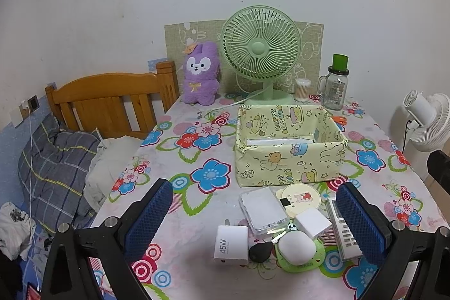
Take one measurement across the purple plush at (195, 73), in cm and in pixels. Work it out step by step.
True size ≈ 12.6 cm
Edge pixels: (183, 73), (219, 73)
Size in the image = 219 − 183 = 36 px
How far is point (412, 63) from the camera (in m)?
0.671
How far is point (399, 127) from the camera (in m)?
0.848
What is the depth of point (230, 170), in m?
0.400
